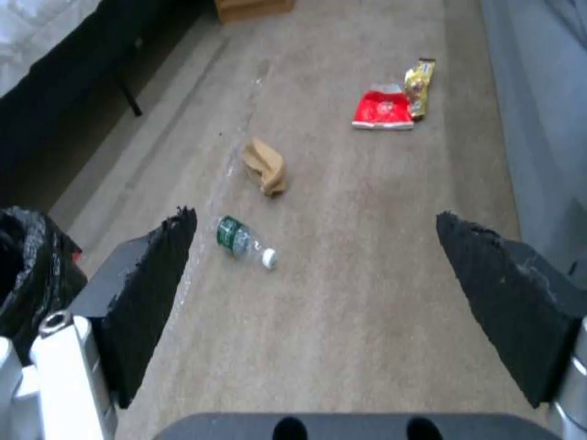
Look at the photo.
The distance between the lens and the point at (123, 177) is 40.3 inches.
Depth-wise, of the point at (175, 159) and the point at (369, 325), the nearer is the point at (369, 325).
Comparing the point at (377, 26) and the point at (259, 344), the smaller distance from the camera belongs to the point at (259, 344).
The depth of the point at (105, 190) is 39.7 inches.
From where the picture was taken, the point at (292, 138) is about 36.3 inches away.
